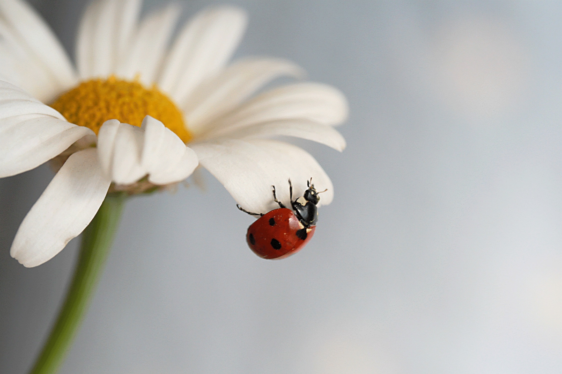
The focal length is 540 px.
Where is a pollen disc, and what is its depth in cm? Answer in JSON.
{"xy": [119, 104], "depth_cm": 5.1}
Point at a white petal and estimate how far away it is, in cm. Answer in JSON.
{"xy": [289, 107], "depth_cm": 5.4}
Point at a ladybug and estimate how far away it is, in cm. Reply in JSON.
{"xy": [284, 225], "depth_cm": 4.5}
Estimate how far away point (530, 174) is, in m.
0.07
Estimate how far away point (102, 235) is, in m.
0.05
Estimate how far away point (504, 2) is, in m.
0.07
